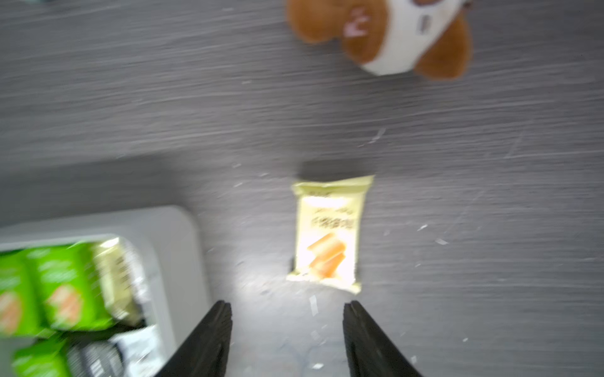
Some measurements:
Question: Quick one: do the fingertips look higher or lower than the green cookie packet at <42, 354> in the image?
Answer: Higher

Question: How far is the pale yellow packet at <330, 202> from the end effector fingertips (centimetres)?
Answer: 7.4

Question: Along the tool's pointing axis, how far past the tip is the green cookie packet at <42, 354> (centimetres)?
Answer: 3.7

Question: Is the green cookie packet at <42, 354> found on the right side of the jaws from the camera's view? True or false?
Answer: False

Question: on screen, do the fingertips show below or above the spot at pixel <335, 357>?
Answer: Above

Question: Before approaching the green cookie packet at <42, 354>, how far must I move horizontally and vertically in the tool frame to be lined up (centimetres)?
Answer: left: 21.2 / down: 10.7

